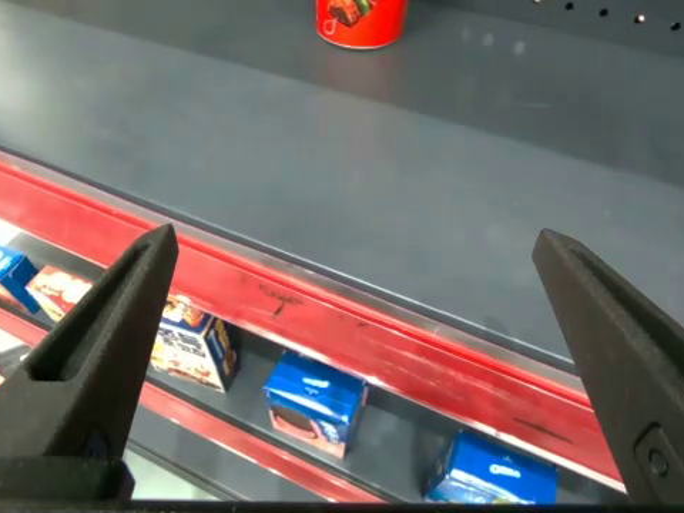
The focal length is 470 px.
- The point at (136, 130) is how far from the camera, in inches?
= 12.1
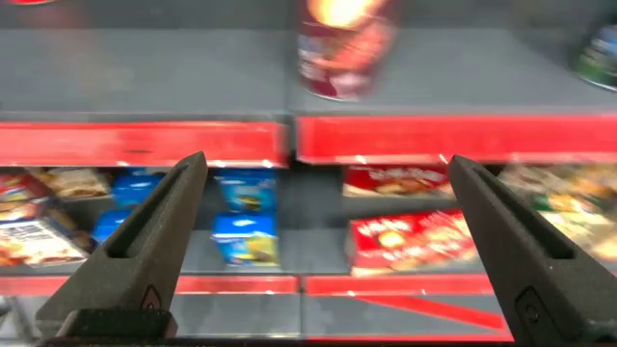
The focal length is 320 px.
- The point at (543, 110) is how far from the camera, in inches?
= 10.9
